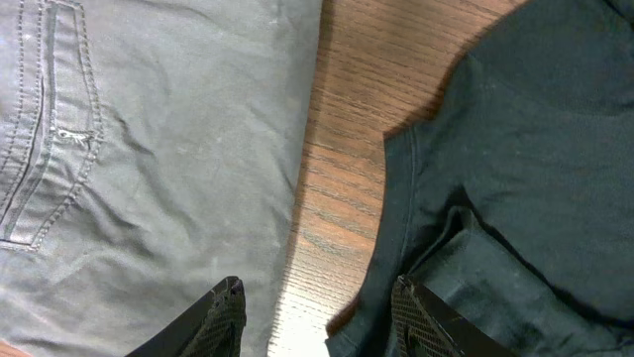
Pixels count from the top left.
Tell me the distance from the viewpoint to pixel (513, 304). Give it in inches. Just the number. 8.9
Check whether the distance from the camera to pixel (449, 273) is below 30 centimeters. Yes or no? yes
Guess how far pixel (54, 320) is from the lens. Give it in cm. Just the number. 16.6
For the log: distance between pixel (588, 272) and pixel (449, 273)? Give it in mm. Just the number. 114
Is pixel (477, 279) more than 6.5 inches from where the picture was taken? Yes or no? yes
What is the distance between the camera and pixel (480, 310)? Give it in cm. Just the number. 22.5
